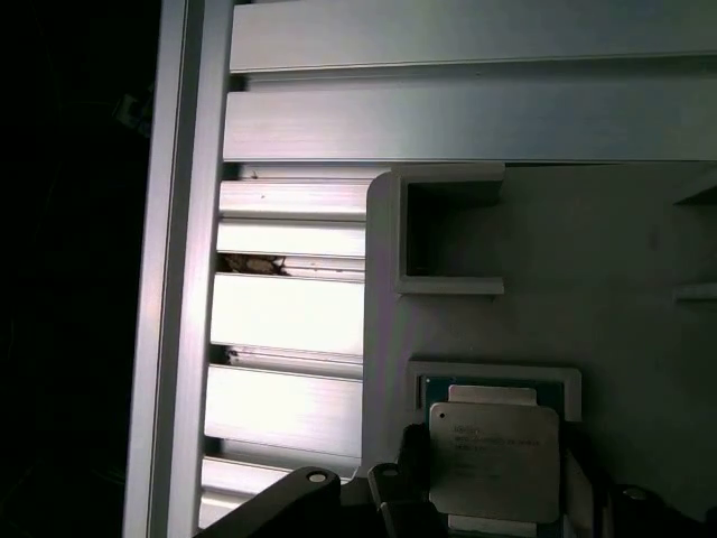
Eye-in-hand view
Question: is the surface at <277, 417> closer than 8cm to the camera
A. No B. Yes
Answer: A

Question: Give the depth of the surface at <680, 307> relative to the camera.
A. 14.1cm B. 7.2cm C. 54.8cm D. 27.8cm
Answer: A

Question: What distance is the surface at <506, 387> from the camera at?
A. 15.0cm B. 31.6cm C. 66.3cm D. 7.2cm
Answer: A

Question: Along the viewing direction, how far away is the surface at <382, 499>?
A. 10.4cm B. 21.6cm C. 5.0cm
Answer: A

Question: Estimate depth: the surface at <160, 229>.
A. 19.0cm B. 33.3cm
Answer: A

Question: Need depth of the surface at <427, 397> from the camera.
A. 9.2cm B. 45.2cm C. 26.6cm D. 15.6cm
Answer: D

